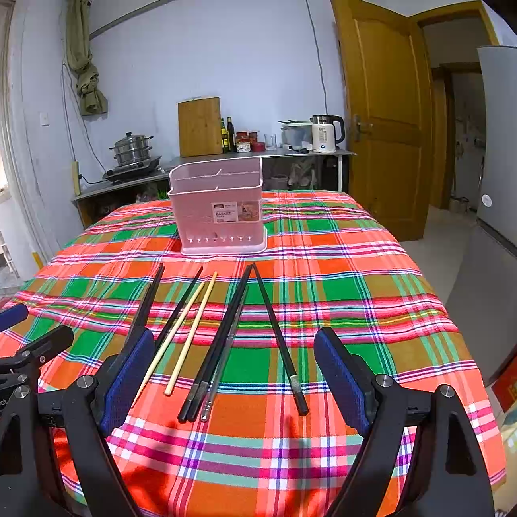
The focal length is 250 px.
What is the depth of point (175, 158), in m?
1.714
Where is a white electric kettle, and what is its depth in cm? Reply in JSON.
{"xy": [325, 142], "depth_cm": 124.9}
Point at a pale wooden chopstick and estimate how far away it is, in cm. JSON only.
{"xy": [197, 320], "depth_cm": 27.4}
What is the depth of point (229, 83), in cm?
142.9
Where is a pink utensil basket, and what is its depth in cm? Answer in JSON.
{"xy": [216, 198], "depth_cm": 35.5}
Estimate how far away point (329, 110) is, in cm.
150.4
